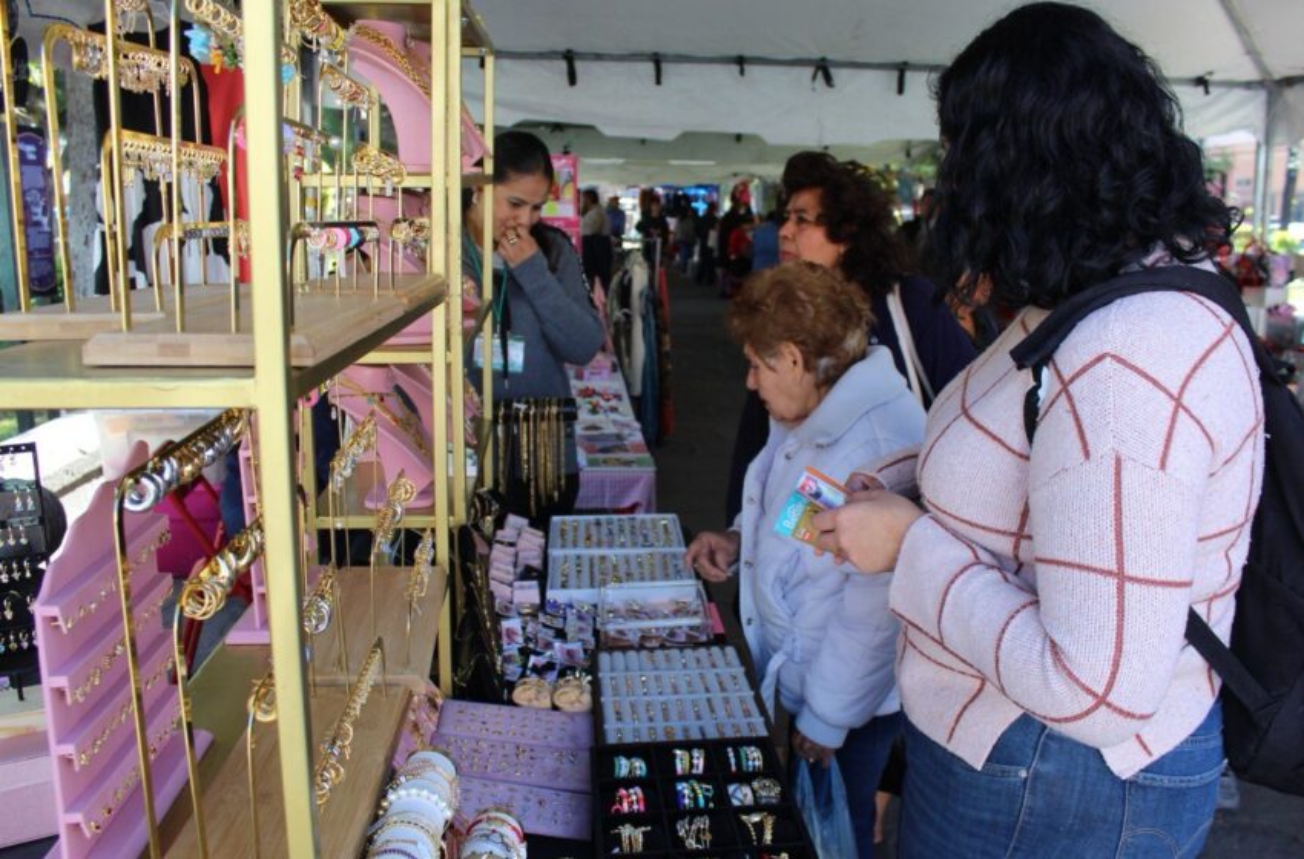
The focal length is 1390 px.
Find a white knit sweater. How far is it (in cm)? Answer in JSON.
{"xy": [1080, 533], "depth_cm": 108.2}
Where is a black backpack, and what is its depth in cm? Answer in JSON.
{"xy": [1267, 560], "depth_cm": 126.3}
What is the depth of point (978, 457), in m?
1.219
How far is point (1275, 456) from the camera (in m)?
1.256
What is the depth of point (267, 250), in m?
0.865
